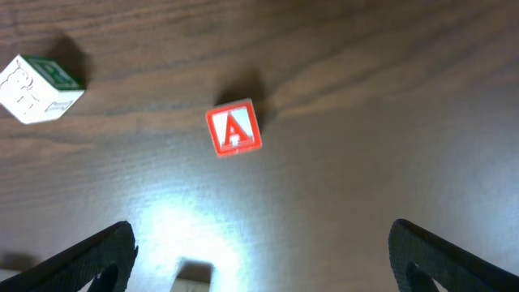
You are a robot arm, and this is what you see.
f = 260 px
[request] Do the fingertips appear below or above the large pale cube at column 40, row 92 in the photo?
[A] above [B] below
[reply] [B] below
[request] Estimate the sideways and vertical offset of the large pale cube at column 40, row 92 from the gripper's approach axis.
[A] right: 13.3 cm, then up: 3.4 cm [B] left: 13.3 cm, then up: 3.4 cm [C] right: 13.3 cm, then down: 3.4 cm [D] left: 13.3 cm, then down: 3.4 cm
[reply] [B] left: 13.3 cm, then up: 3.4 cm
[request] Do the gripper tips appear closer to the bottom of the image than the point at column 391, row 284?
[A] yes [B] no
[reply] [B] no
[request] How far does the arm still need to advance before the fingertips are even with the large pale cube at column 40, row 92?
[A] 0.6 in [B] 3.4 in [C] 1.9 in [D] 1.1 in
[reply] [B] 3.4 in
